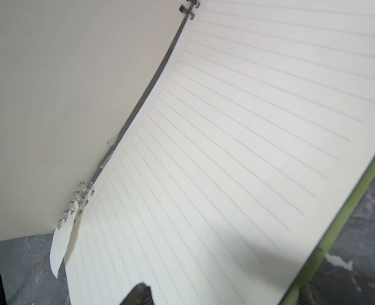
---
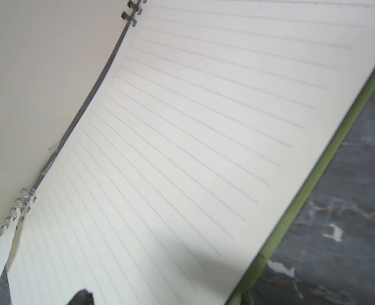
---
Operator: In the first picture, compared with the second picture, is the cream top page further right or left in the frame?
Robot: right
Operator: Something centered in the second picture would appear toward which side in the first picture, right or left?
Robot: right
